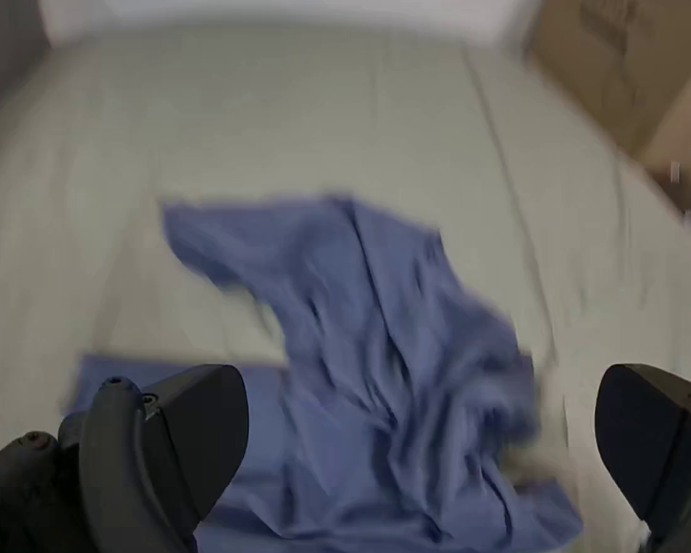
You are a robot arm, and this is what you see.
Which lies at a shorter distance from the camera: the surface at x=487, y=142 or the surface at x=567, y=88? surface at x=487, y=142
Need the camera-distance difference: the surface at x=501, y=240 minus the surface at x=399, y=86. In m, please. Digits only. -0.188
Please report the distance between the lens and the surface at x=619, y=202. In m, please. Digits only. 0.511
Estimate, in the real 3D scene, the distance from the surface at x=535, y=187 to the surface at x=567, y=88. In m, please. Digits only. 0.538
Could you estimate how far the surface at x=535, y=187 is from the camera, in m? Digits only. 0.499
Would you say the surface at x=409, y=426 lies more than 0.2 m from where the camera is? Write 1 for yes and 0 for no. 1
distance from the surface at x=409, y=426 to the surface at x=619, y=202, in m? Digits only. 0.563
